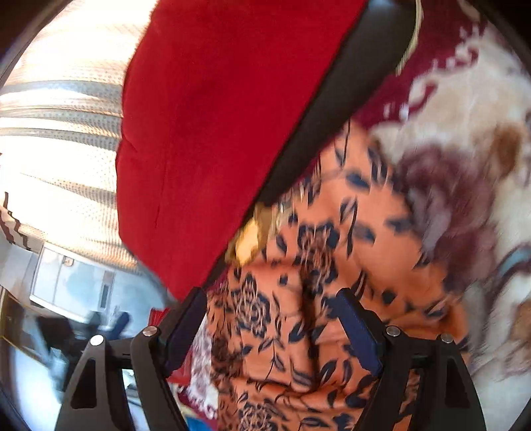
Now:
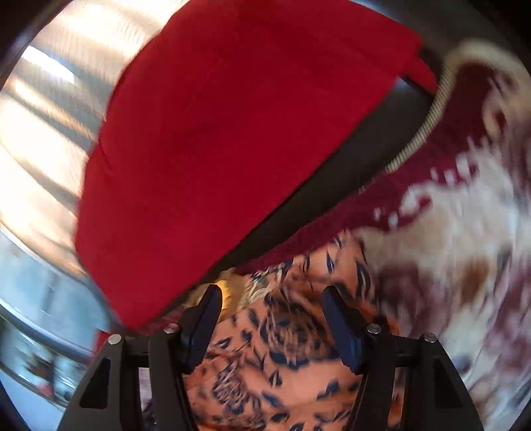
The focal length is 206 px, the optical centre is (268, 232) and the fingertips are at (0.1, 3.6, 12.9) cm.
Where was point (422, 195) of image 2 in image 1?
[427, 83]
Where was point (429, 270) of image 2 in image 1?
[453, 143]
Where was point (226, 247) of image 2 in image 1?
[253, 192]
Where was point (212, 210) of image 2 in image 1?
[233, 158]
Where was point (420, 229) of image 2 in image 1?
[432, 111]
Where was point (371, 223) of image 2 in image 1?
[382, 120]
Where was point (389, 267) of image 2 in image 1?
[408, 151]
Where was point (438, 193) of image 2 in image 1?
[443, 78]
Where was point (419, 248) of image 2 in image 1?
[436, 127]
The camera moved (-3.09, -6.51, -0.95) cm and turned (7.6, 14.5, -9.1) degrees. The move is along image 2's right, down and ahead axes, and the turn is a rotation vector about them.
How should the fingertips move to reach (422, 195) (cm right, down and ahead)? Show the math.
Same point in image 1: (427, 83)
Lens distortion: too large to triangulate
Depth by eye ≈ 18.1 cm
Right of the camera ≈ 17.4 cm
Down from the camera ≈ -4.2 cm
Offset = (right, down, depth) − fingertips = (17.4, -4.2, 18.1) − (0.1, 3.6, 12.9) = (17.3, -7.8, 5.2) cm
Between the fingers? no
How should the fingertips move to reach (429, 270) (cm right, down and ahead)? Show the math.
Same point in image 1: (453, 143)
Lens distortion: too large to triangulate
Depth by eye ≈ 14.3 cm
Right of the camera ≈ 14.8 cm
Down from the camera ≈ 3.4 cm
Offset = (right, down, depth) − fingertips = (14.8, 3.4, 14.3) − (0.1, 3.6, 12.9) = (14.7, -0.2, 1.4) cm
Between the fingers? no
